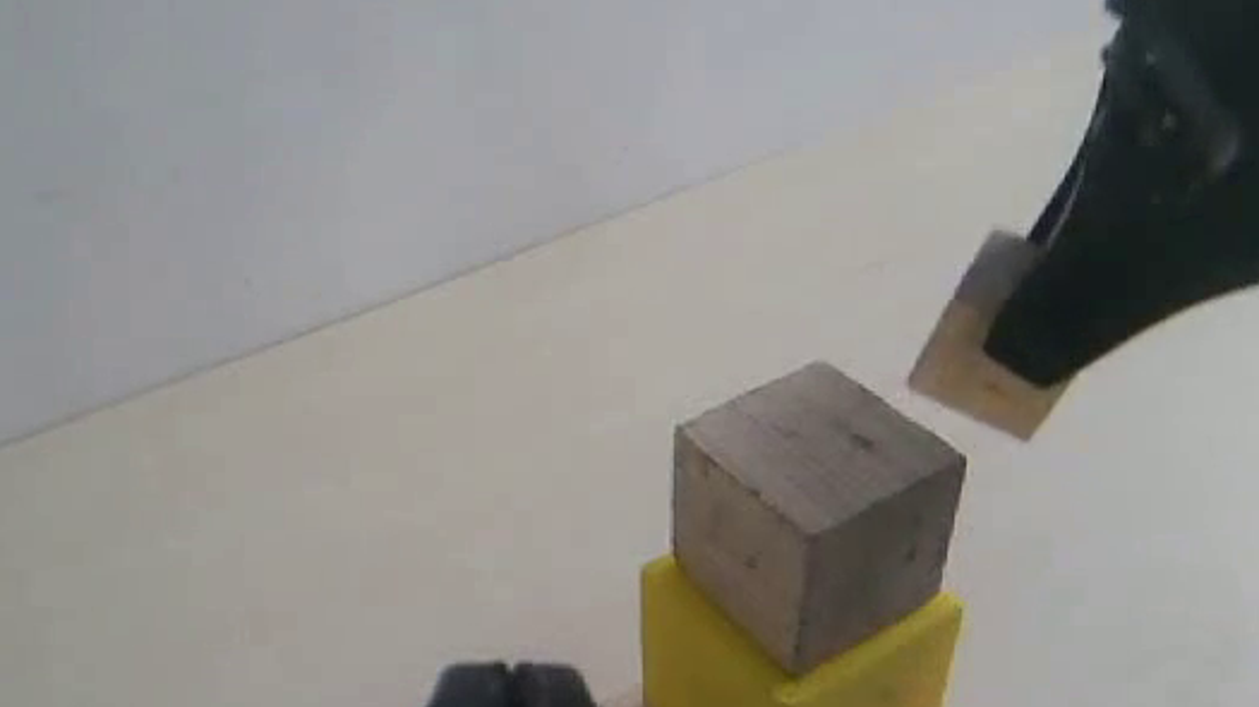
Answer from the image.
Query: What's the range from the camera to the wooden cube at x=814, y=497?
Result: Around 27.4 centimetres
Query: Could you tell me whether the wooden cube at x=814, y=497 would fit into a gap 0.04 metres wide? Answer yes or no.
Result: No
